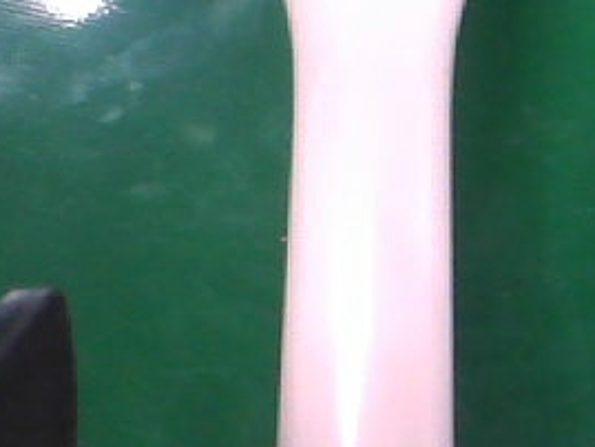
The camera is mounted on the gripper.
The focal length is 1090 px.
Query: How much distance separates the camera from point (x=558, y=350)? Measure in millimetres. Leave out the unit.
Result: 231
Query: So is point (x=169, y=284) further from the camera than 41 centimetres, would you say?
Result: No
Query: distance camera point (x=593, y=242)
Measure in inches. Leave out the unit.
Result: 8.9
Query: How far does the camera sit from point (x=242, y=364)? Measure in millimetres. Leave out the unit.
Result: 232
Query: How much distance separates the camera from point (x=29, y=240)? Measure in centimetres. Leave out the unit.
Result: 22.7
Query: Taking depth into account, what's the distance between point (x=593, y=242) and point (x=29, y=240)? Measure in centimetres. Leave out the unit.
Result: 11.5
